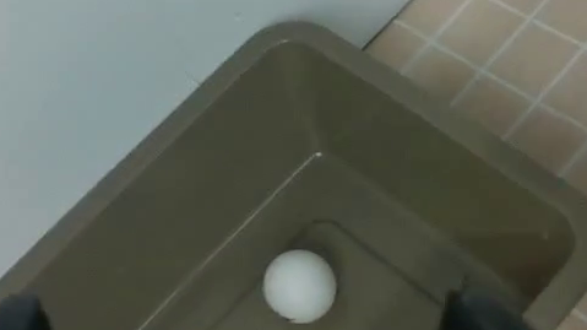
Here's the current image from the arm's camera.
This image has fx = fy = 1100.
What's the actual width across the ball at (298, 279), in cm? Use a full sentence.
The ball at (298, 279) measures 3.8 centimetres across.
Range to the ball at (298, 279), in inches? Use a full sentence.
Relative to the camera, the ball at (298, 279) sits at a depth of 23.0 inches.
